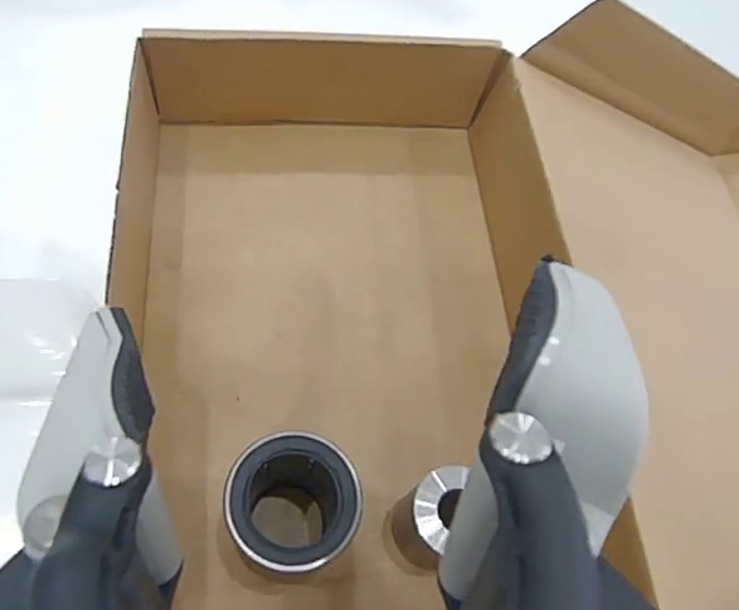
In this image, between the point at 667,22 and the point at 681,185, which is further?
the point at 667,22

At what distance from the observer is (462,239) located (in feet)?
1.19

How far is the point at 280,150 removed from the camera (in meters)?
0.37

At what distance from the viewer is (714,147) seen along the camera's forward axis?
43.5 cm

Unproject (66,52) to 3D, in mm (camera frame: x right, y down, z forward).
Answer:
(-206, -171, 393)

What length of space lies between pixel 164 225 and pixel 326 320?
4.26 inches

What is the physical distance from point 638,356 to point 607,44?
0.631 ft

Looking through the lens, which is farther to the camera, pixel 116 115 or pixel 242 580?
pixel 116 115

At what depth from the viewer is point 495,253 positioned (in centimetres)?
35.9

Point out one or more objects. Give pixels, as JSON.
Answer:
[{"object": "black ring-shaped bearing", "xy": [293, 501]}, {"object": "small silver cylinder", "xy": [437, 516]}]

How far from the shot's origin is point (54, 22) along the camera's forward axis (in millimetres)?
403

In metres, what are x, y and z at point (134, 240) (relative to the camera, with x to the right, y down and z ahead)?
(-0.119, -0.032, 0.295)

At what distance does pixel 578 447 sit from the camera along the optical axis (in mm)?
95

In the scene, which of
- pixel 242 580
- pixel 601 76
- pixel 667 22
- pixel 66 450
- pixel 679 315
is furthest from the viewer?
pixel 667 22

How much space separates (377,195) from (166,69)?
0.14 meters

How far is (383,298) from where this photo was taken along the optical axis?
0.34 meters

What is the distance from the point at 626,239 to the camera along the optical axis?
0.32 m

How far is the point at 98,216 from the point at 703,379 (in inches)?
13.36
